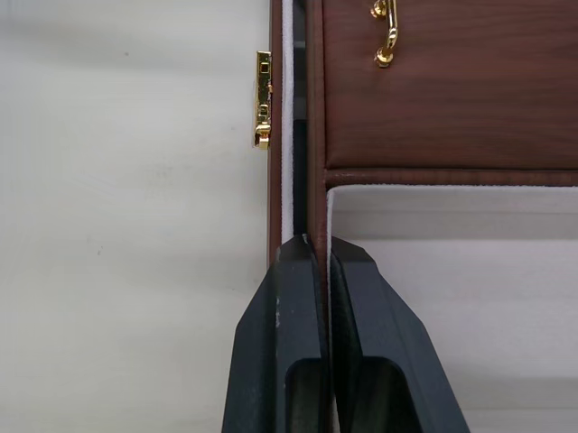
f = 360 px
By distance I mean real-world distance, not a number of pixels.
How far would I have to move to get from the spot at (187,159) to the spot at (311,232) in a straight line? Around 4.2 in, point to point.
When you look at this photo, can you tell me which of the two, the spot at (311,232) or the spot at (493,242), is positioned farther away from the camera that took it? The spot at (493,242) is the more distant one.
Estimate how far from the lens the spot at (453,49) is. It's about 3.6 in away.
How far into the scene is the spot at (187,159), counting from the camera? The spot at (187,159) sits about 6.7 in away.
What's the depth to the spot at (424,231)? It's 4.4 in away.
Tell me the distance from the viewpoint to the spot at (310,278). It's about 2.7 in away.
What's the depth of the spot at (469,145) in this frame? The camera is 3.3 in from the spot at (469,145).
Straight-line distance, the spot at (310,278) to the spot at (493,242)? Around 3.1 in, point to point.
